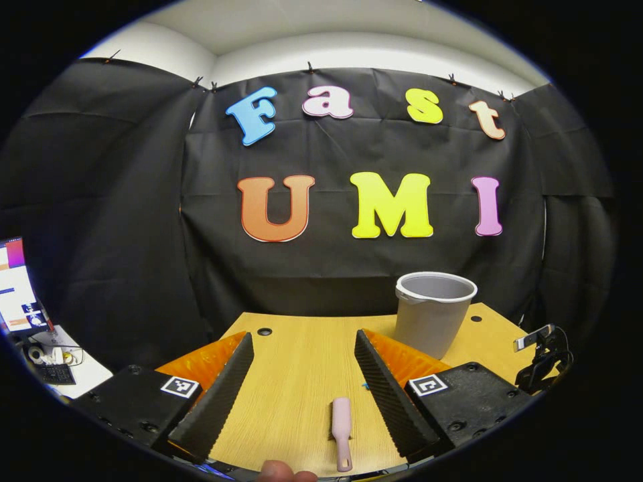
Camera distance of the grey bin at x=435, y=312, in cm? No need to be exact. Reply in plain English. The grey bin at x=435, y=312 has a depth from the camera of 36 cm.
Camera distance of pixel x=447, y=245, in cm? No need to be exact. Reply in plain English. Pixel x=447, y=245 has a depth from the camera of 70 cm.
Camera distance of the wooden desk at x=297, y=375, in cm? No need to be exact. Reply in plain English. The wooden desk at x=297, y=375 has a depth from the camera of 39 cm.
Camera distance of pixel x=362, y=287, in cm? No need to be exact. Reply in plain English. Pixel x=362, y=287 has a depth from the camera of 69 cm.
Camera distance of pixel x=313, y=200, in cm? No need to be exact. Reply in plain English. Pixel x=313, y=200 has a depth from the camera of 75 cm.
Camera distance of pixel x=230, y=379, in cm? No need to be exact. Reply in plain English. Pixel x=230, y=379 has a depth from the camera of 8 cm.
